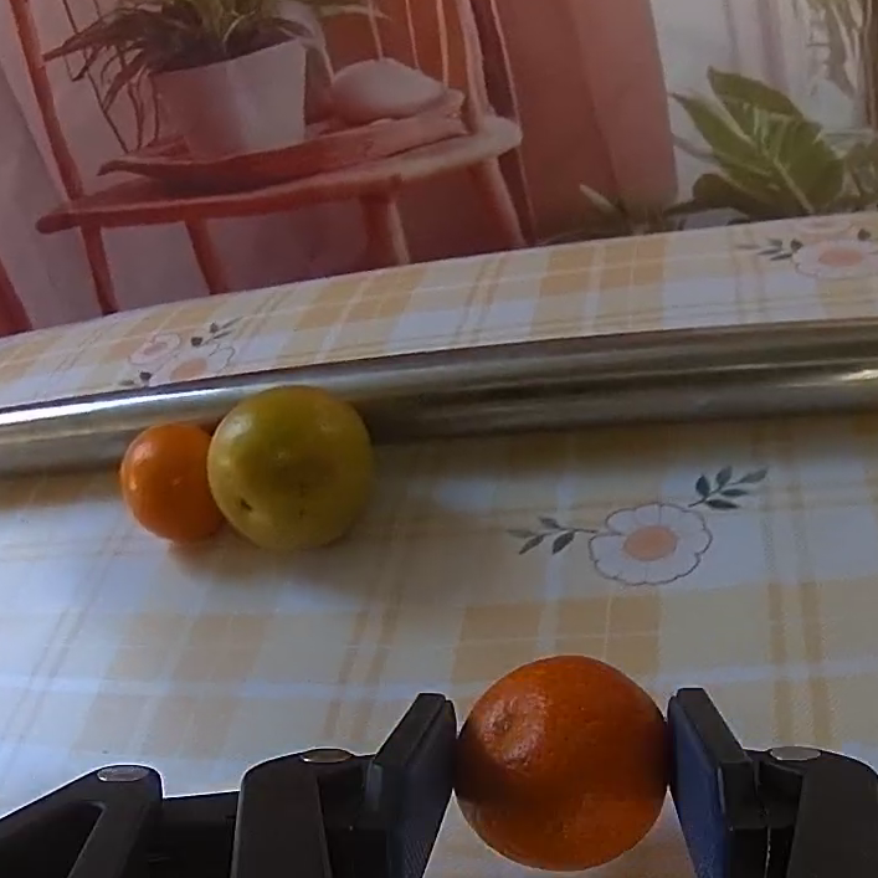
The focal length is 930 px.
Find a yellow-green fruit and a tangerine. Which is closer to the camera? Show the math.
Yellow-green fruit: pixel (289, 455), depth ≈ 24.0 cm
Tangerine: pixel (558, 775), depth ≈ 12.2 cm
Comparison: 12.2 < 24.0
Closer to the camera: tangerine
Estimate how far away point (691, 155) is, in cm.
63.8
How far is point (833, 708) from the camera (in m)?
0.191
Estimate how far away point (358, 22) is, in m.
0.601
